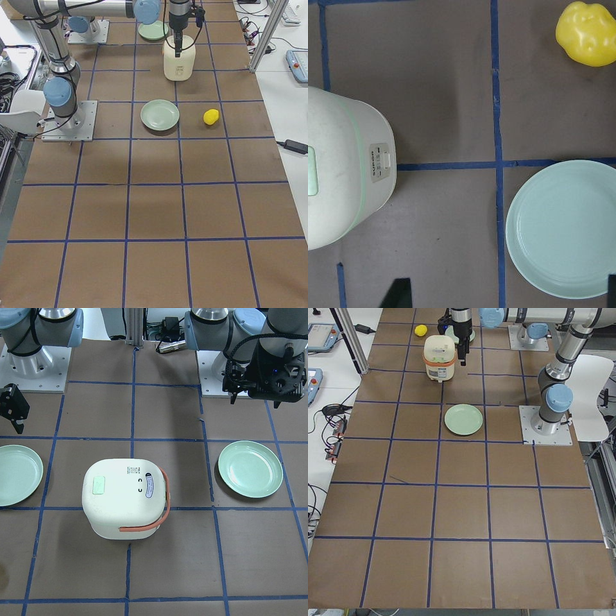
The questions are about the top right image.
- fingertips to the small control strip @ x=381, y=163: 259 mm
